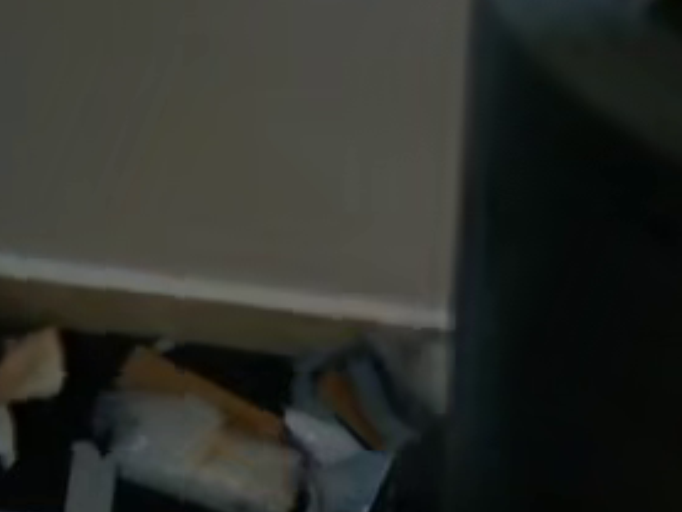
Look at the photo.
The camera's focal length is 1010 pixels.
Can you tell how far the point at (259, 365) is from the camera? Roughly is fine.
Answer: 76 centimetres.
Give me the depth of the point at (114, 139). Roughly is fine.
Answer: 53 centimetres.
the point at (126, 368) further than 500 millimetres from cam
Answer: Yes.
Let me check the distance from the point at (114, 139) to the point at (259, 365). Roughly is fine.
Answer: 27 centimetres.
